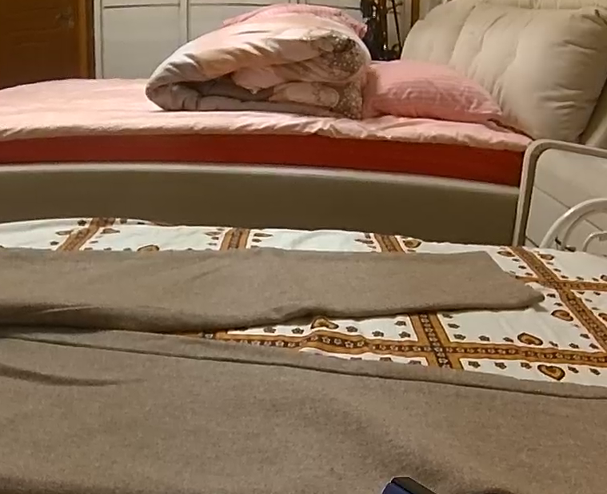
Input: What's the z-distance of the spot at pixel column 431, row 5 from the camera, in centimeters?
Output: Approximately 335 cm.
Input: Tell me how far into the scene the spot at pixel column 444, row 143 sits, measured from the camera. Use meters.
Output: Approximately 1.38 m.
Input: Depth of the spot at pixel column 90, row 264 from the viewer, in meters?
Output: Approximately 0.54 m.
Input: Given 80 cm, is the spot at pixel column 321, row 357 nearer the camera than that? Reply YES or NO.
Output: YES.
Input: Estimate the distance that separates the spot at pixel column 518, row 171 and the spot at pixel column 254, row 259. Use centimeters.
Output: Approximately 102 cm.
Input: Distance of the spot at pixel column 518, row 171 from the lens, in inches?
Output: Approximately 55 in.
